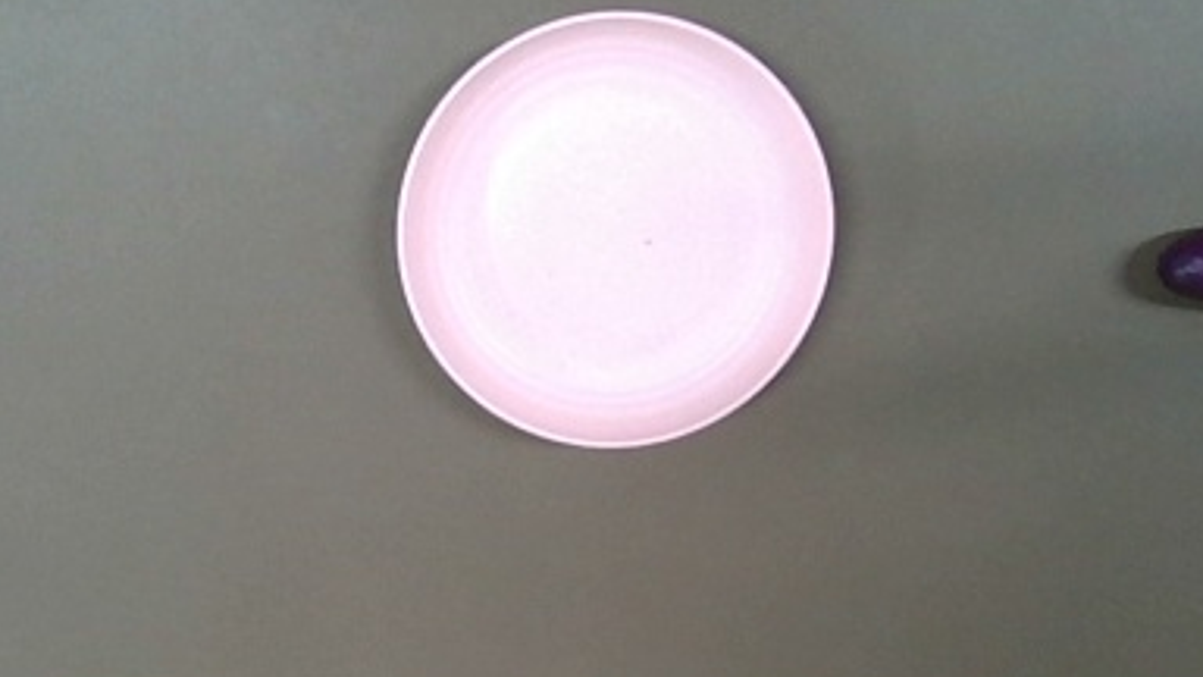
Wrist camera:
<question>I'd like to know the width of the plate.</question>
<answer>~198 millimetres.</answer>
